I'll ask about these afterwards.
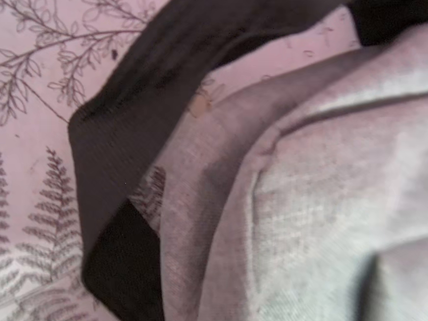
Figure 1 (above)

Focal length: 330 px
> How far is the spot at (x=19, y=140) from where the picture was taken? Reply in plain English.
Estimated at 0.115 m.
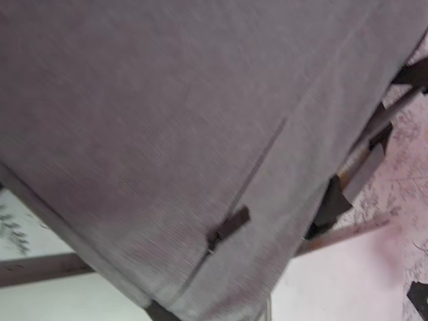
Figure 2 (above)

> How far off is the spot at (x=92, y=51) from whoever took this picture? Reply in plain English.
0.135 m from the camera.
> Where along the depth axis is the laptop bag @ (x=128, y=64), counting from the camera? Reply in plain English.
Estimated at 0.144 m.
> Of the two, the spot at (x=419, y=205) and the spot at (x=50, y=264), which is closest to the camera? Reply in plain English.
The closer one is the spot at (x=50, y=264).
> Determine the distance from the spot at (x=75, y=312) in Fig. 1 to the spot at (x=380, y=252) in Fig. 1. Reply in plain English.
~0.112 m
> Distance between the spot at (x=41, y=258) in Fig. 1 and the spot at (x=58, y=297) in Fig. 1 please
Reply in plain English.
About 0.016 m.
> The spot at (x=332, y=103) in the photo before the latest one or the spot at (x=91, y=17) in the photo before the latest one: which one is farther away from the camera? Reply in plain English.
Probably the spot at (x=91, y=17) in the photo before the latest one.
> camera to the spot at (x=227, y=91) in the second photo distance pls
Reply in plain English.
0.178 m or so.
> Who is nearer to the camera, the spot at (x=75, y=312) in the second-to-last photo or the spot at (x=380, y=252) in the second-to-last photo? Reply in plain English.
The closer one is the spot at (x=380, y=252) in the second-to-last photo.
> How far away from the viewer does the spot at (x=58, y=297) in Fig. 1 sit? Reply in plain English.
0.122 m or so.
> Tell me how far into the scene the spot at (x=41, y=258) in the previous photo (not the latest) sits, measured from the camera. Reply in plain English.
It's about 0.119 m away.
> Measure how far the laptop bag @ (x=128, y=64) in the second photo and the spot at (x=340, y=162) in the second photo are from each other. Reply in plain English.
About 0.161 m.
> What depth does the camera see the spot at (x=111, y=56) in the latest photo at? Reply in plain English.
Around 0.140 m.
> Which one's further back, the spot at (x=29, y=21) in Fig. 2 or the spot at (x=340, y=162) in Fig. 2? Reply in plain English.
The spot at (x=340, y=162) in Fig. 2 is farther.
